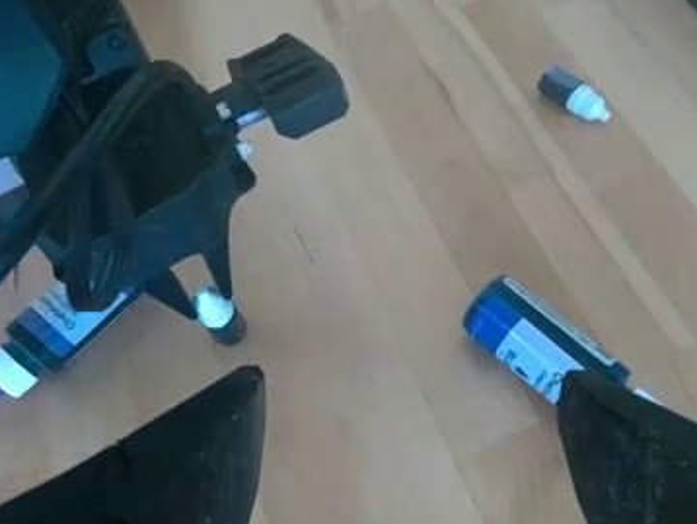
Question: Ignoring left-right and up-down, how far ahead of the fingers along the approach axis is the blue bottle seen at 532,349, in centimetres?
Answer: 17.2 centimetres

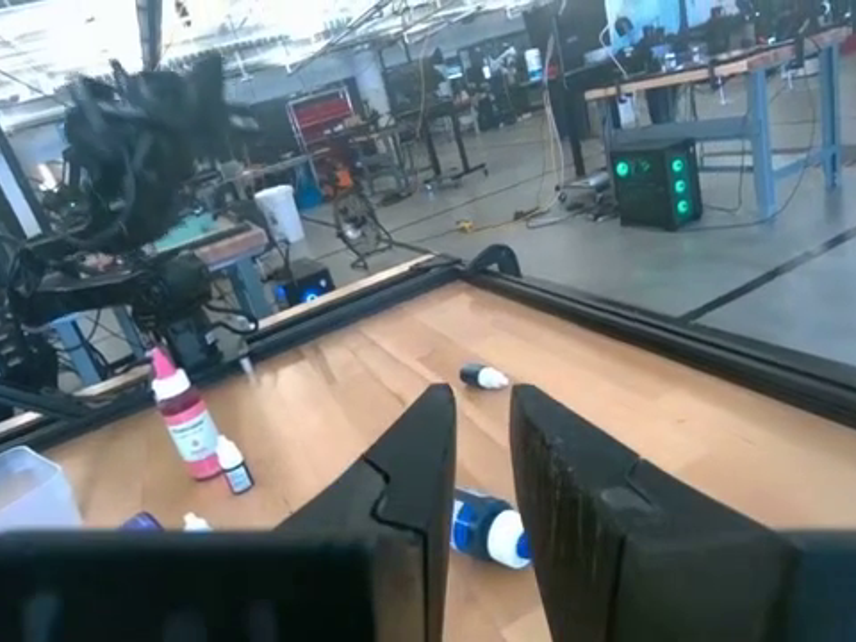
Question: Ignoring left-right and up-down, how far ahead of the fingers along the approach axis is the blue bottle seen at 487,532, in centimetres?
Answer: 15.5 centimetres

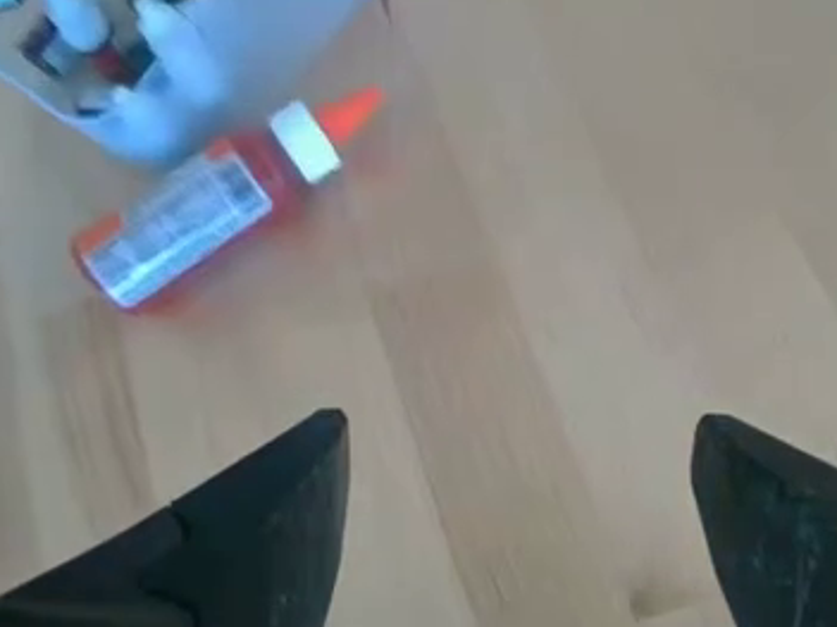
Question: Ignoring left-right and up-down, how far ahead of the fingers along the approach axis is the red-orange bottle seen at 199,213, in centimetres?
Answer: 16.5 centimetres

